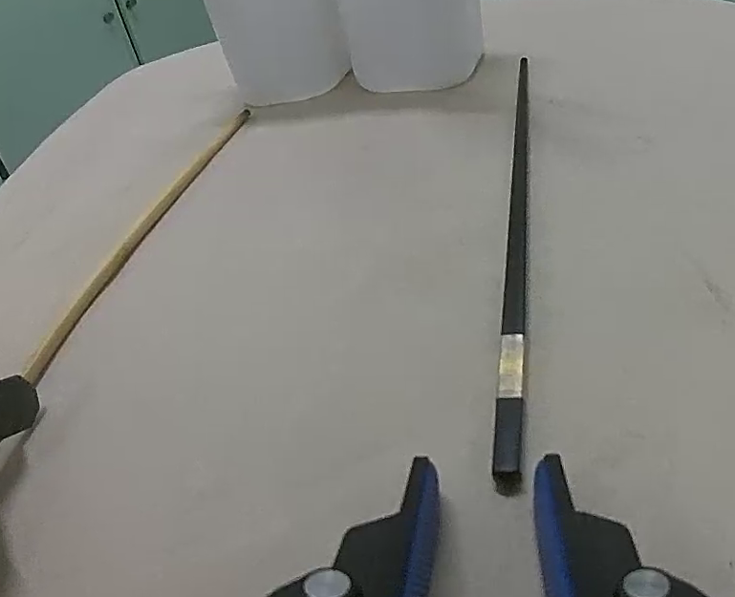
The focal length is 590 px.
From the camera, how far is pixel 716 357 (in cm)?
13.1

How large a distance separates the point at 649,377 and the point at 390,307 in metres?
0.08

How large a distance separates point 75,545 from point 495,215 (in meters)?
0.17

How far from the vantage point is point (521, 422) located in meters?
0.13

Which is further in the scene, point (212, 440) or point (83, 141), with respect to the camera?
point (83, 141)

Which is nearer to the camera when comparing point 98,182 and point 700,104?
point 700,104

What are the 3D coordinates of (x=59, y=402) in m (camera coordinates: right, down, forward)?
(-0.112, 0.034, 0.189)

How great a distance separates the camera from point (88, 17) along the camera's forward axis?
131.3 cm

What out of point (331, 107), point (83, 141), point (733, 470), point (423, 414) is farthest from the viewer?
point (83, 141)

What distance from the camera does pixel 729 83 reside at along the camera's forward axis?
231 mm

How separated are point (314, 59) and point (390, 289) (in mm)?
181

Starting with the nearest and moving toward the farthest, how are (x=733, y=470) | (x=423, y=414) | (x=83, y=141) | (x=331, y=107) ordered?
(x=733, y=470), (x=423, y=414), (x=331, y=107), (x=83, y=141)

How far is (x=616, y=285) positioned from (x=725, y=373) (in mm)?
43

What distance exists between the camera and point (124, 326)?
0.683ft

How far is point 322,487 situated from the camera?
0.451 ft

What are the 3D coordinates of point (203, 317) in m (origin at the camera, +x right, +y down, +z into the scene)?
(-0.057, 0.006, 0.198)

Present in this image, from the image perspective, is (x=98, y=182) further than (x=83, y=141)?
No

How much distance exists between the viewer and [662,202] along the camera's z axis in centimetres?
17.9

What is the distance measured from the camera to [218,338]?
0.19m

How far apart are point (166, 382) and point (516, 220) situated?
0.12m

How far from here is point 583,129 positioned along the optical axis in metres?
0.22

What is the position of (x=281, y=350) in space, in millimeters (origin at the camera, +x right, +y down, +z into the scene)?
(-26, 15, 176)

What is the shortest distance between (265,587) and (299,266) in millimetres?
111
